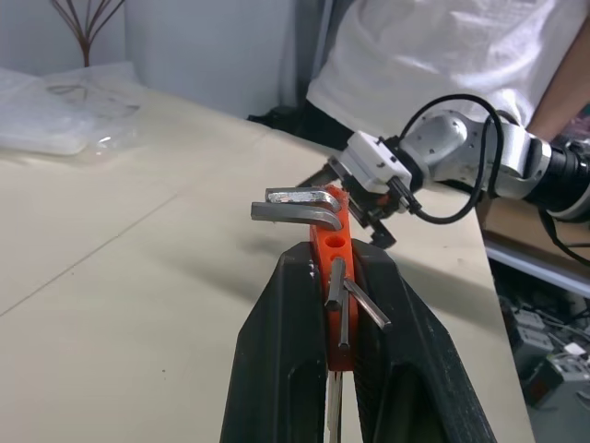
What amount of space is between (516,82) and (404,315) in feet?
2.322

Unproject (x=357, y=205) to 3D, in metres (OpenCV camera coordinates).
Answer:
(0.055, -0.016, 0.329)

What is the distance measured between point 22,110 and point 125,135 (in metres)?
0.120

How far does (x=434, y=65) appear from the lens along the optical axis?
62.0cm

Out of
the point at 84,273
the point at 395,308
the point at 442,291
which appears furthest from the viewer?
the point at 442,291

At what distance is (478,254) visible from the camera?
1.574 feet

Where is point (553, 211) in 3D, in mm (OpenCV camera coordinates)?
(240, -11, 337)

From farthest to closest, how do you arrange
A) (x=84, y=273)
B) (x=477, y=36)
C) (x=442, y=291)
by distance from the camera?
(x=477, y=36) > (x=442, y=291) > (x=84, y=273)

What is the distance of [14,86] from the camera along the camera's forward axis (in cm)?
41.9

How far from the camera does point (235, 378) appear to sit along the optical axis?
61mm

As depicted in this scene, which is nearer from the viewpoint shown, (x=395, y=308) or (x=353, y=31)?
(x=395, y=308)

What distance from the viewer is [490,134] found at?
0.315 m

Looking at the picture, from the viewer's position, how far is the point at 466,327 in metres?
0.351

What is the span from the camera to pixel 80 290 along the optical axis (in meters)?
0.289

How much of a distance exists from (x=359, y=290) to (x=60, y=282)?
0.981ft

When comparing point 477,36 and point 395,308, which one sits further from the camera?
point 477,36

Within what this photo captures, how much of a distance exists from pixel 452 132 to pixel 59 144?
17.59 inches

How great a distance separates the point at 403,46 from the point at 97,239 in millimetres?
567

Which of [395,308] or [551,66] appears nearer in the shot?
[395,308]

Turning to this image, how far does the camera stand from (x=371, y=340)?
0.065 meters

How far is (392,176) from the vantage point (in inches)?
11.84

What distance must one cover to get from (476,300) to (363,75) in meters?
0.462

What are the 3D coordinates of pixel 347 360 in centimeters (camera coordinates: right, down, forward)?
(1.0, 2.7, 7.2)
